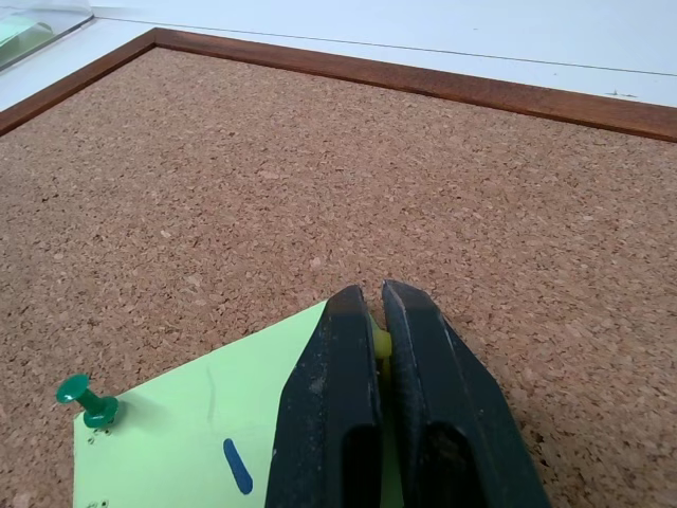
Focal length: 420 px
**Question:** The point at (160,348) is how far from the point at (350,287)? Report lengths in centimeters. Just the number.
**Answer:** 5.3

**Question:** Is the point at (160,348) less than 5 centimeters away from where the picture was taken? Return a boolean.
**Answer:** False

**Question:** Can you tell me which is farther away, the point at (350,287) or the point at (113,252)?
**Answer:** point at (113,252)

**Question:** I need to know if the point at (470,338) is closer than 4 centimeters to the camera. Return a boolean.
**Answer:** False

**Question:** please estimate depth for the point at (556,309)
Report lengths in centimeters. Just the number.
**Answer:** 10.1

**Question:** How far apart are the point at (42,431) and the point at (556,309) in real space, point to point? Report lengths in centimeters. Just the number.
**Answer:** 12.6

